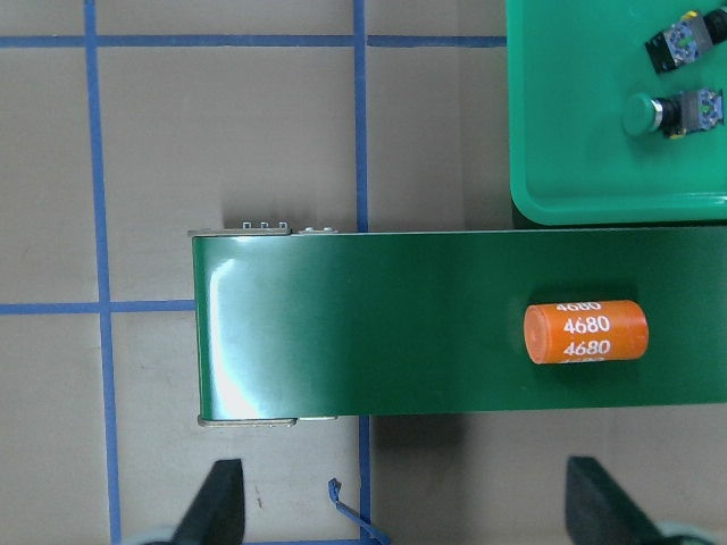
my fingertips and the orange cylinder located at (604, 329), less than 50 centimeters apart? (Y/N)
Y.
